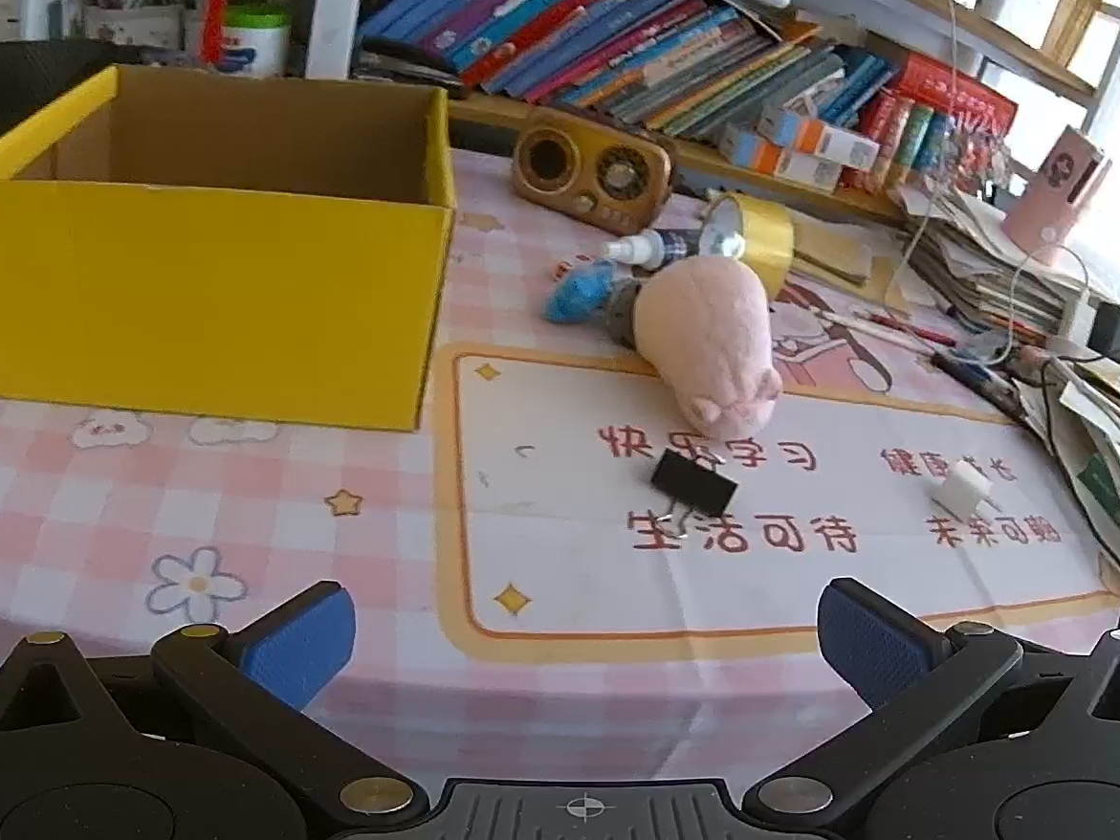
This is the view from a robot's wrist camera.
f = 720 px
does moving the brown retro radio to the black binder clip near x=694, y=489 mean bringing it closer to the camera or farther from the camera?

Closer.

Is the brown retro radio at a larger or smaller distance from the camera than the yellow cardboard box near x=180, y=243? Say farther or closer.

Farther.

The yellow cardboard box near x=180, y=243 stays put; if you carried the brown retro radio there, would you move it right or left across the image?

Left.

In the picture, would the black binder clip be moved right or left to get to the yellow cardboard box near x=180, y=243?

Left.

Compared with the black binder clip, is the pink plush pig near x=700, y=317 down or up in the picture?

Up.

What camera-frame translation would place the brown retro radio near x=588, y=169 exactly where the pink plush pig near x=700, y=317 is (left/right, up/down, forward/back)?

6.1 cm to the right / 15.6 cm down / 20.3 cm back.

